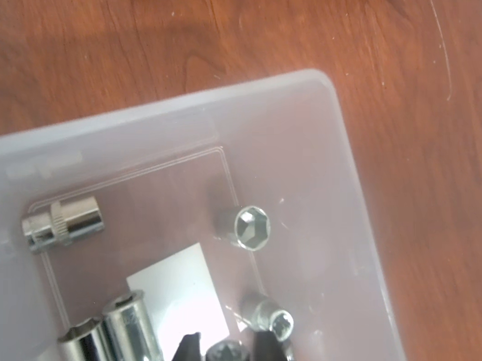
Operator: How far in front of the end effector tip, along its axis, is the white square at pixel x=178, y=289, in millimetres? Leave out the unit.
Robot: 40
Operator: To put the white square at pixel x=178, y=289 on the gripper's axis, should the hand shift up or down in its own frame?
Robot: down
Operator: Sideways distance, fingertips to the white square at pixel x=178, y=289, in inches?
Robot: 1.0 left
